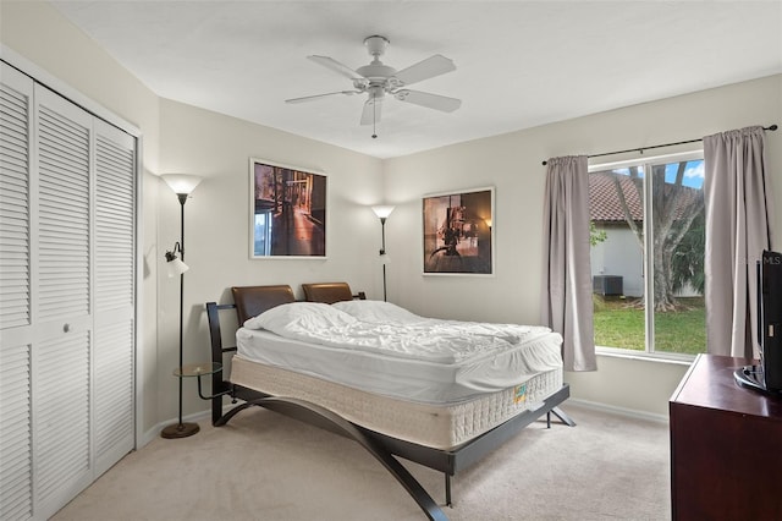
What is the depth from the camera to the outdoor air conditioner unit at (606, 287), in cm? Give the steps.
Edge pixels: (593, 286), (623, 286)
Physical size parallel to the image plane ≈ 28.9 cm
Size in the image = 623 − 593 = 30 px
Focal length ≈ 420 px
Distance = focal length × physical size ÷ size in the image = 420 × 28.9 ÷ 30 = 404.6 cm
